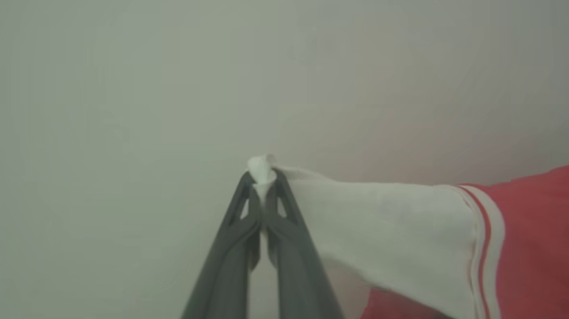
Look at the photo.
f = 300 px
Question: How far away from the viewer does pixel (483, 71) sit? Report lengths in cm.
Answer: 31.2 cm

Question: What's the distance from my viewpoint to pixel (381, 53)? Report lengths in cm.
Answer: 29.3 cm

Question: Checking: how far is pixel (110, 168) from my camera right now? Report lengths in cm.
Answer: 29.8 cm

Question: Depth to pixel (215, 45), please. Report lengths in cm.
Answer: 27.1 cm

